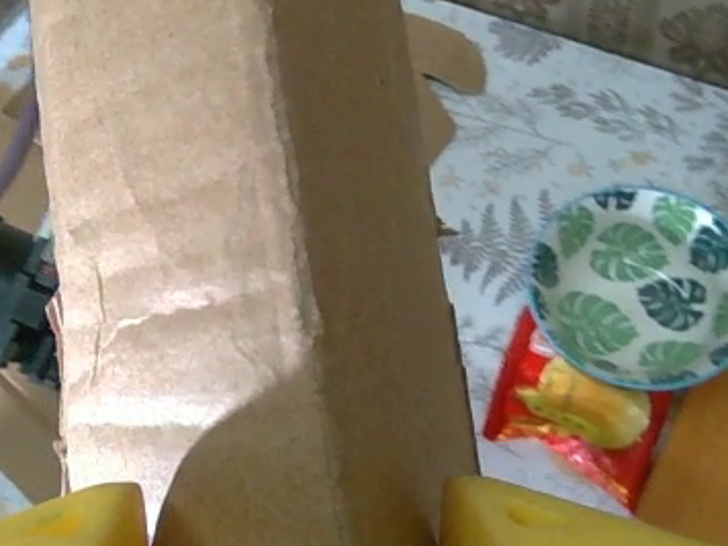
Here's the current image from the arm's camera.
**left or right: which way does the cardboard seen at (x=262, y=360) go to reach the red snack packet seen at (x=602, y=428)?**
right

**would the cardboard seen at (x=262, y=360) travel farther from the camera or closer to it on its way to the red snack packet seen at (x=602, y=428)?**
farther

